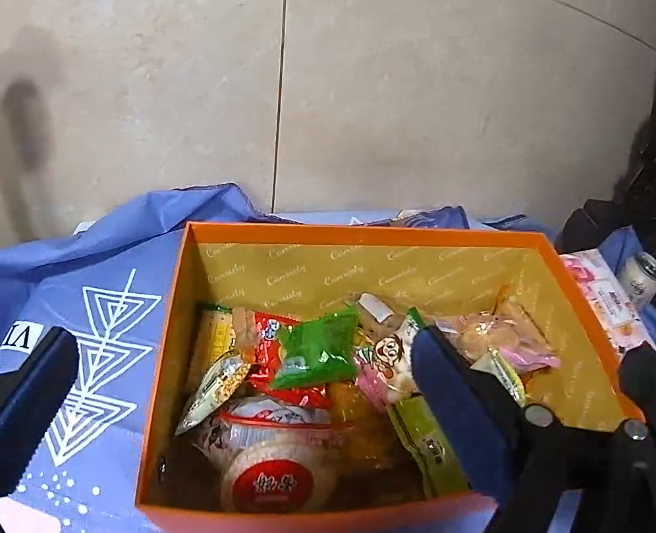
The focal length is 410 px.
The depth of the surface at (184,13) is 30.3 centimeters.
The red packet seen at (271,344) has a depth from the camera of 29.2 centimeters.
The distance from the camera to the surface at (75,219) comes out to 44.4 centimeters.
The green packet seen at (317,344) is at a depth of 25.4 centimeters.
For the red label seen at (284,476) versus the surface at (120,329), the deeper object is the surface at (120,329).
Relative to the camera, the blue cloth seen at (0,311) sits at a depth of 31.4 centimeters.
